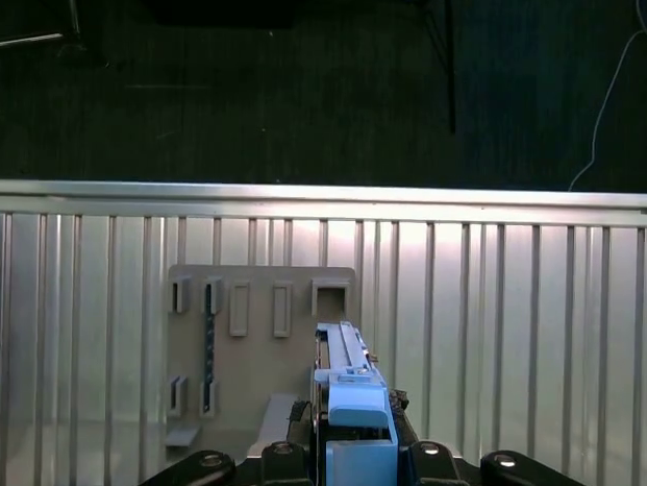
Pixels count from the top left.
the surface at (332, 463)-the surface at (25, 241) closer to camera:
the surface at (332, 463)
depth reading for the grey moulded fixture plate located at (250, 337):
0.450 m
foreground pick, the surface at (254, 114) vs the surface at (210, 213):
the surface at (210, 213)
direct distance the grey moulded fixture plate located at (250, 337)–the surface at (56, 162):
1.166 m
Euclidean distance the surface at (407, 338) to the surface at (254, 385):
0.177 m
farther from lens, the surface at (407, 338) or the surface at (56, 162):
the surface at (56, 162)
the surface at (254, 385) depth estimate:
0.452 m
